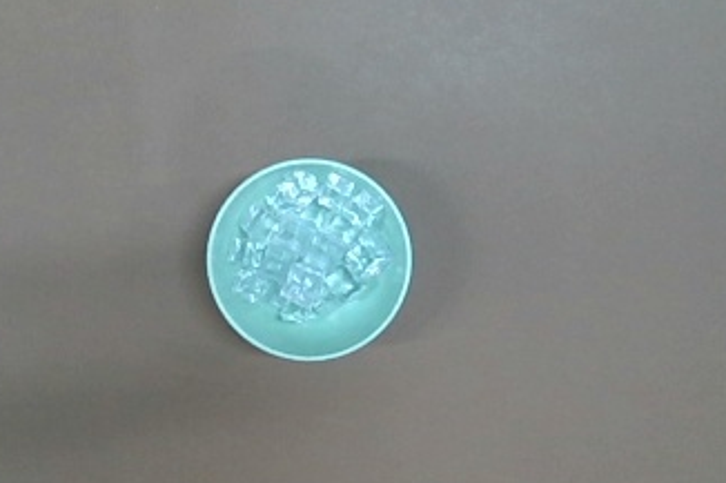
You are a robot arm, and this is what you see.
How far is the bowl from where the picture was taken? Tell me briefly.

23.6 inches, roughly.

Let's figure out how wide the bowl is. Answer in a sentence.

It measures about 5.4 inches.

